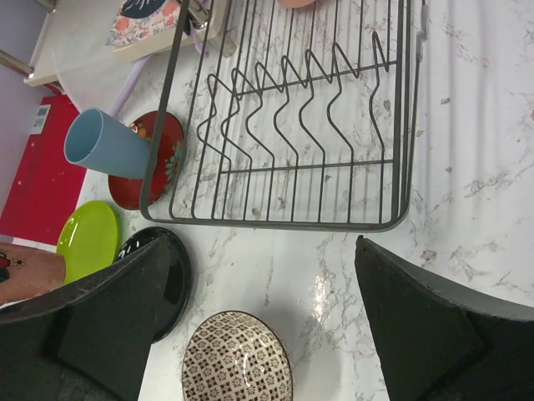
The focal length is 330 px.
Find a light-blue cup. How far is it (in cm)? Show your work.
Pixel: (101, 144)
Edge pixels: (101, 171), (115, 119)
Size in the image = √((115 − 101)² + (171 − 119)²) = 54 px
Real size ≈ 7.0 cm
Depth = focal length × real size ÷ size in the image = 330 × 7.0 ÷ 54 = 42.8 cm
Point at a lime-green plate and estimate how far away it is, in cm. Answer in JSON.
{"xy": [89, 238], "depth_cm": 52.5}
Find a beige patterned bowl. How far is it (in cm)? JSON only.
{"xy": [236, 359], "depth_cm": 32.1}
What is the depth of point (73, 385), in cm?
7.5
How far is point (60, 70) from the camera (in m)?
0.601
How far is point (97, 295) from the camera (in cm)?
8.7
